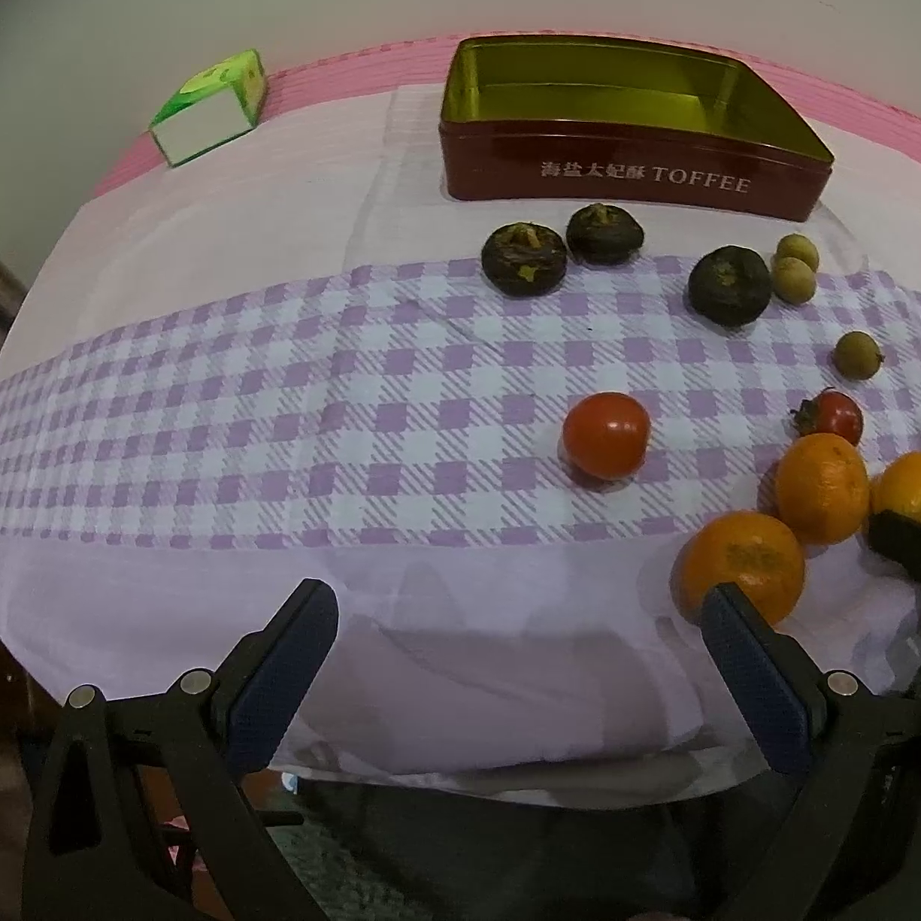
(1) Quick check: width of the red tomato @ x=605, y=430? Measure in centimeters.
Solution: Somewhere near 2.9 cm.
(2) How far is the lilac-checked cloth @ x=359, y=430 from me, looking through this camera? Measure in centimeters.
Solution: The depth is 17.8 cm.
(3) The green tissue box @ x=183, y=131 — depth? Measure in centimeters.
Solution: It's 26.1 cm away.
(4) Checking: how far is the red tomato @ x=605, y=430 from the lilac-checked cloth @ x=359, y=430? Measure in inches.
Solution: Just about 3.8 in.
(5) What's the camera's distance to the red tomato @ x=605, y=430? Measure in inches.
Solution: The red tomato @ x=605, y=430 sits about 5.9 in away.
